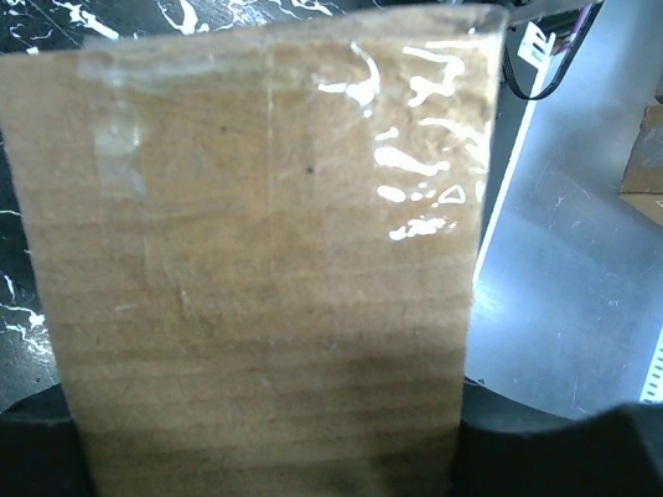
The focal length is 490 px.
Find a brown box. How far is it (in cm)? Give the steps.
Location: (652, 186)
Edge pixels: (652, 105), (652, 218)
Apparent size = 218 − 105 = 113 px
Actual size ≈ 12.6 cm
Depth = focal length × actual size ÷ apparent size = 490 × 12.6 ÷ 113 = 54.6 cm
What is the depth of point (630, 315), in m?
0.575
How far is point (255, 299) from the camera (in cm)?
6.8
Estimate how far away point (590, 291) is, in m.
0.536
